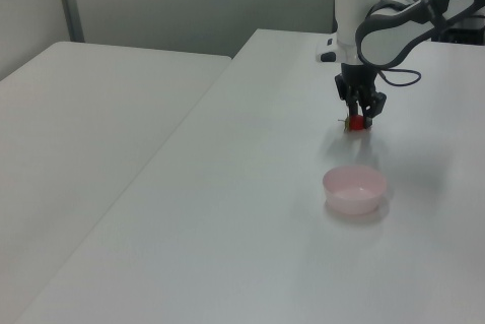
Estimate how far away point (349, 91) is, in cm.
135.3
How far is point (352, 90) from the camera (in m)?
1.35
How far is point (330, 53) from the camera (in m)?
1.26
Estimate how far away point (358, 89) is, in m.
1.32
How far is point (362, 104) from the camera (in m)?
1.33
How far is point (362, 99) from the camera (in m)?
1.33
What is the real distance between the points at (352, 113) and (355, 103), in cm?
2.5
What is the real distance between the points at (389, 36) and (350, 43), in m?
0.15
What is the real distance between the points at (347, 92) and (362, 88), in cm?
5.2
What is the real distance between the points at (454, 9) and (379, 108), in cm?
33.9
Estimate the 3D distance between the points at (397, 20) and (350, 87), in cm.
28.6
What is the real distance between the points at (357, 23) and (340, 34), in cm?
5.2
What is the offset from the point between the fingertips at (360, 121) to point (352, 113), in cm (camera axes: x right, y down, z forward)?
-1.7, -1.9, 0.5
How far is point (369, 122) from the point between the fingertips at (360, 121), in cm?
4.0
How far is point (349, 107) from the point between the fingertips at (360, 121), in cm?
4.3
